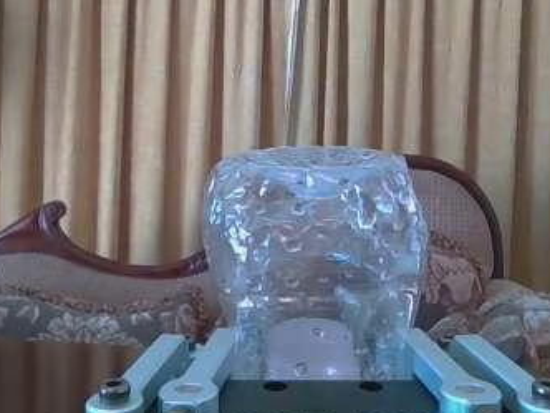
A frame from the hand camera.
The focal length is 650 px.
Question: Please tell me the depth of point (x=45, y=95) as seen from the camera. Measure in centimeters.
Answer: 254.6 centimeters

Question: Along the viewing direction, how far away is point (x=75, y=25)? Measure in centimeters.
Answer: 250.9 centimeters

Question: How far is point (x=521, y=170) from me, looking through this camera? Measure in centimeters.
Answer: 248.8 centimeters

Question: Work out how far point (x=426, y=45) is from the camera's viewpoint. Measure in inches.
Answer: 98.3 inches

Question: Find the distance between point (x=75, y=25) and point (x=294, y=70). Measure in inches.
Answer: 34.6 inches

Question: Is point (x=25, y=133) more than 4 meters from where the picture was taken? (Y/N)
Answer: N

